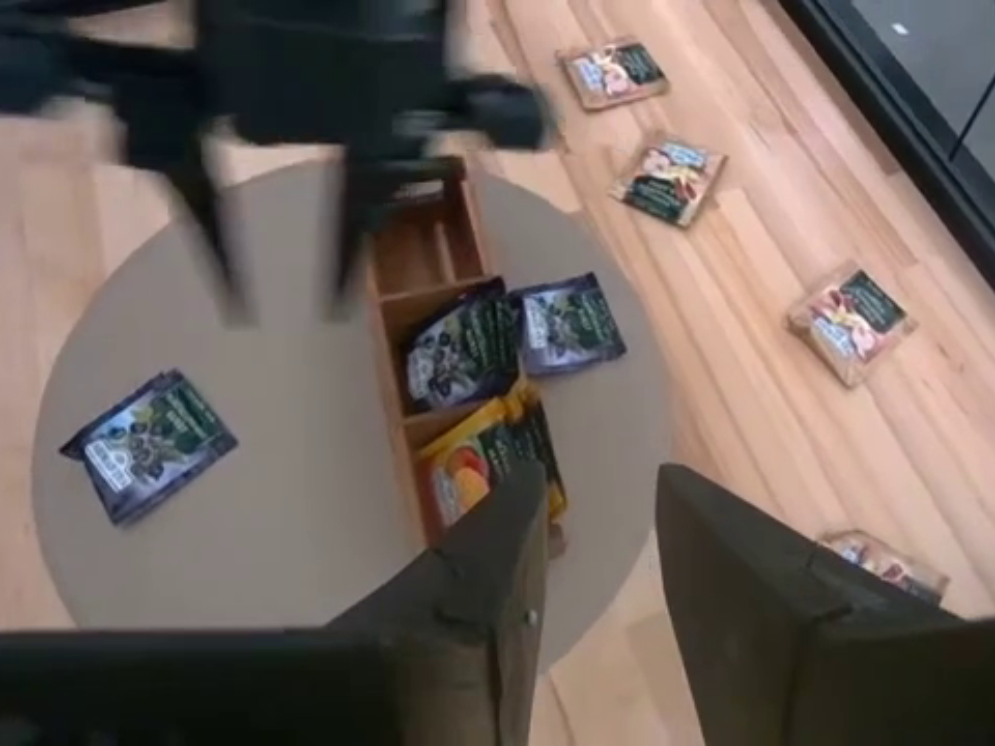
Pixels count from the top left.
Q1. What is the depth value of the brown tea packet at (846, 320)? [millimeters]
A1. Somewhere near 452 mm.

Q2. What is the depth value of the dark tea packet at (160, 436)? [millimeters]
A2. Somewhere near 392 mm.

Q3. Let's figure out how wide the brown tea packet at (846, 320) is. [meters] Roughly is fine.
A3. Approximately 0.06 m.

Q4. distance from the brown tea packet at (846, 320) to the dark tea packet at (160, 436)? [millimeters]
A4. Just about 439 mm.

